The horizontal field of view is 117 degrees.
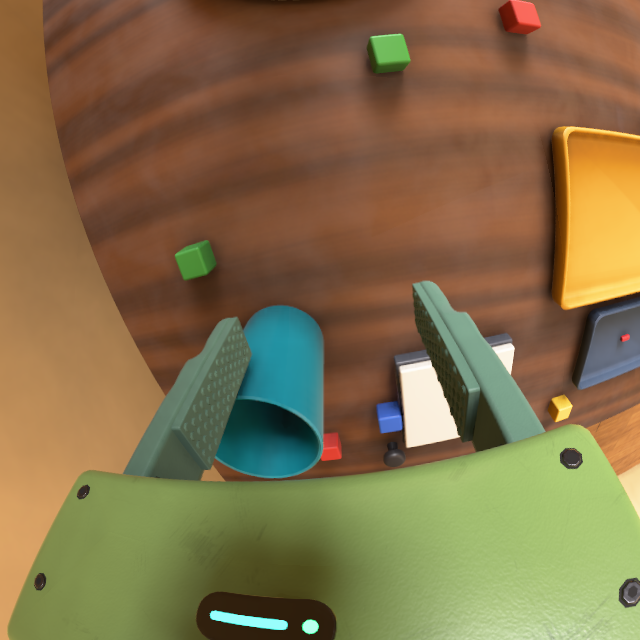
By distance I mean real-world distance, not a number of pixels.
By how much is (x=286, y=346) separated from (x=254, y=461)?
7.4cm

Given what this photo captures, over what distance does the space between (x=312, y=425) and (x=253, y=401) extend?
0.084m

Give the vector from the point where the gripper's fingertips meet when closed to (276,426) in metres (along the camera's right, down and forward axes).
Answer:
(-0.033, 0.073, 0.055)

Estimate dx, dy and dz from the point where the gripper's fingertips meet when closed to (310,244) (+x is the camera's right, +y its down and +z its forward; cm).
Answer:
(-1.0, -4.8, 5.6)

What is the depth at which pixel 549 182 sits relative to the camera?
16.7cm

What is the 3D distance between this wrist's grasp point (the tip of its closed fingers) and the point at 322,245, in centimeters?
7.3

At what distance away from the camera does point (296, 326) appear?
7.92 inches

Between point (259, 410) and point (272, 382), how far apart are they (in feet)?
0.244

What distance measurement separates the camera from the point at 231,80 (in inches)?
5.89

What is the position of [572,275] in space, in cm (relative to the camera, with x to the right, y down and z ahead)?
(20.5, -3.6, 19.5)

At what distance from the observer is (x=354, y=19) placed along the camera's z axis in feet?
0.418

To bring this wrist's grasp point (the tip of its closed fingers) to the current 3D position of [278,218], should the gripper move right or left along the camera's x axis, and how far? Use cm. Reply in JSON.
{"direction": "left", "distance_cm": 3.0}

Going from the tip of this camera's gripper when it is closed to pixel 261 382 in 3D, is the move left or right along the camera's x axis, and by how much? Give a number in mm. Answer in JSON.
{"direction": "left", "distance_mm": 31}

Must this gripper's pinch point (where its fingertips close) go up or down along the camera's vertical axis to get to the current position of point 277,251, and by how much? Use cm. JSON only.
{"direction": "up", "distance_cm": 4.4}

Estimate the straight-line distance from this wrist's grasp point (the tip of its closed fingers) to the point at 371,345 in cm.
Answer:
10.1

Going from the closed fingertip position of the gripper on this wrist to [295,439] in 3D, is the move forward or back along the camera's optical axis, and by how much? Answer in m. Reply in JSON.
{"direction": "forward", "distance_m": 0.040}

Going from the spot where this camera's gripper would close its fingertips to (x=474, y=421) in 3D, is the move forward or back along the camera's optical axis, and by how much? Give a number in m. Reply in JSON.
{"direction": "back", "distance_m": 0.070}

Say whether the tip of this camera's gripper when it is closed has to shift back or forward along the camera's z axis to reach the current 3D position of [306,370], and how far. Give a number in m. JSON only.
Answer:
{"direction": "forward", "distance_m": 0.023}

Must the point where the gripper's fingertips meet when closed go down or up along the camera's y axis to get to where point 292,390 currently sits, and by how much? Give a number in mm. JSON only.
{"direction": "down", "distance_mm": 35}

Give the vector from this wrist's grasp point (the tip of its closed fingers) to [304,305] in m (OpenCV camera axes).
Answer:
(-0.014, -0.009, 0.078)
